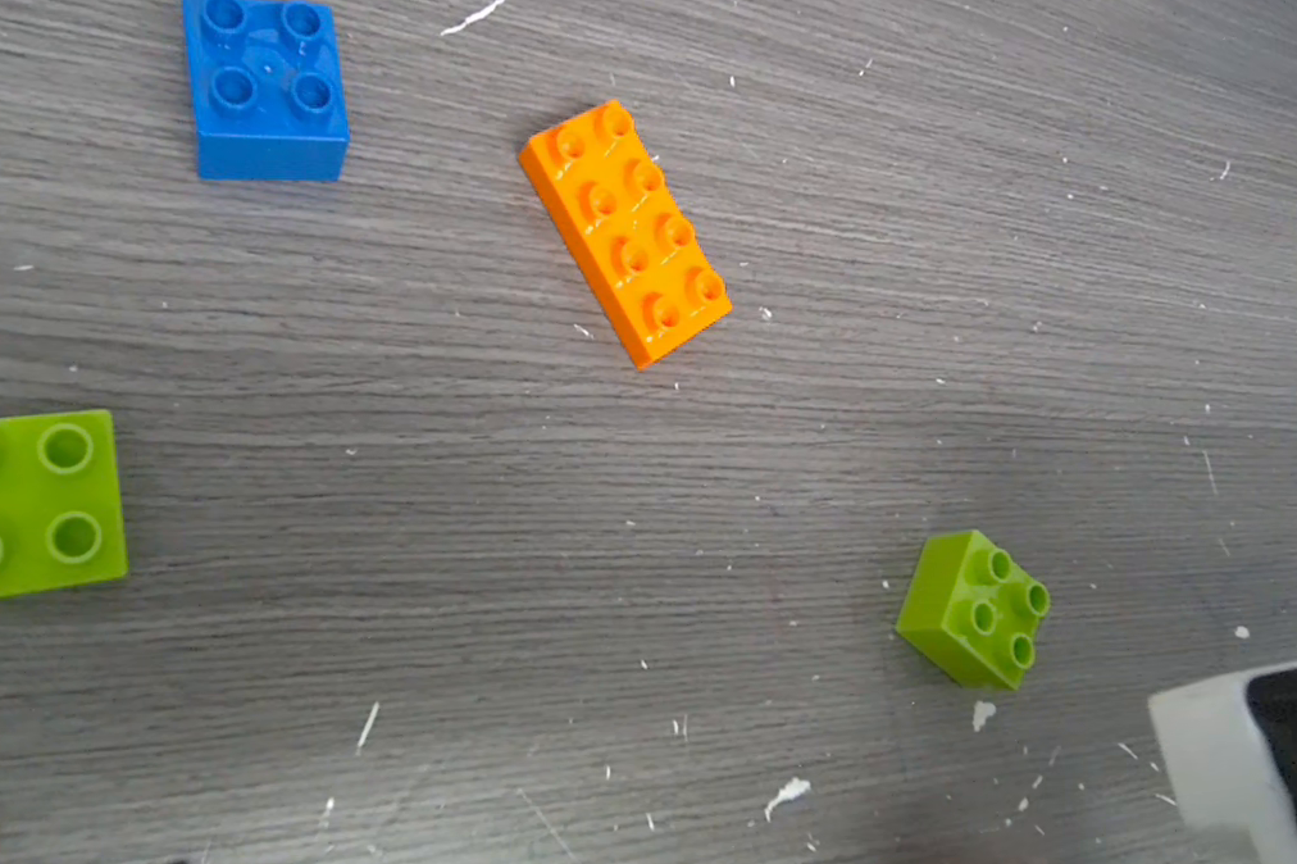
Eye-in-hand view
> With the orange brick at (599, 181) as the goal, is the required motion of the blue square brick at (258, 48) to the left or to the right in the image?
right
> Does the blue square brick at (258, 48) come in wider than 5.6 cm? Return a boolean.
False
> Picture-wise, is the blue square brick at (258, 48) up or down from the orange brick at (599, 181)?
up
